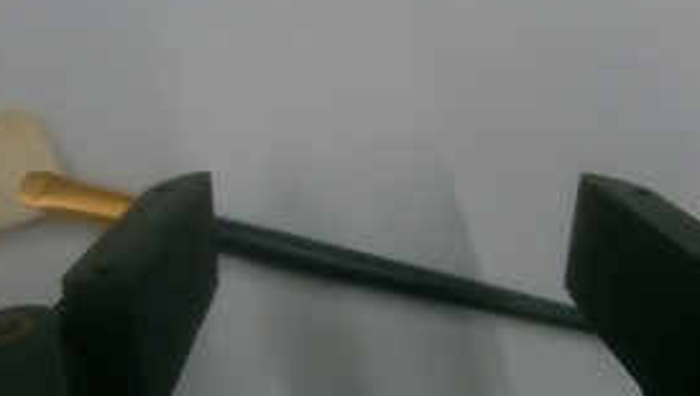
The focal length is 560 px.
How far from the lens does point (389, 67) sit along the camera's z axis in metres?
0.140

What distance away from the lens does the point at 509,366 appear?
132 mm

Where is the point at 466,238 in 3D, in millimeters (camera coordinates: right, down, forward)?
(28, 10, 136)

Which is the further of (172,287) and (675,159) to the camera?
(675,159)

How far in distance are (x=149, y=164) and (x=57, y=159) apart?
0.065ft

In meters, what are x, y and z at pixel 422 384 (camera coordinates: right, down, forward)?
(0.016, 0.042, 0.128)

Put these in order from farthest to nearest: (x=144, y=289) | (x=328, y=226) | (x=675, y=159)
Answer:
(x=675, y=159), (x=328, y=226), (x=144, y=289)

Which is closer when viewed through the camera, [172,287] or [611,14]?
[172,287]

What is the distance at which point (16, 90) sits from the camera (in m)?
0.123

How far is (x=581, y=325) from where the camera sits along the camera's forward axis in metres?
0.135

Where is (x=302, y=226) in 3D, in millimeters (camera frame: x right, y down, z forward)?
(-11, 6, 129)

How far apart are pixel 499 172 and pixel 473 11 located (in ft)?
0.146

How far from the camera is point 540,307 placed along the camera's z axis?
133mm

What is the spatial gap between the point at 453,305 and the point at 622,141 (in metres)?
0.065

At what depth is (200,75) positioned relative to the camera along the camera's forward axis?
0.131 meters

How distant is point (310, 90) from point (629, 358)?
88 mm

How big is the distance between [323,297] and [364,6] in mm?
74

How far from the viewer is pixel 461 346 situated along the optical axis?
0.429 feet

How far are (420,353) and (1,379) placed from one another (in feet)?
0.299

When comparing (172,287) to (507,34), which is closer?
(172,287)

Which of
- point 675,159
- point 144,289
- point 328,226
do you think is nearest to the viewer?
point 144,289

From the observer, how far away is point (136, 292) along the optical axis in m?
0.066

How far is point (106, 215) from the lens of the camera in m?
0.114
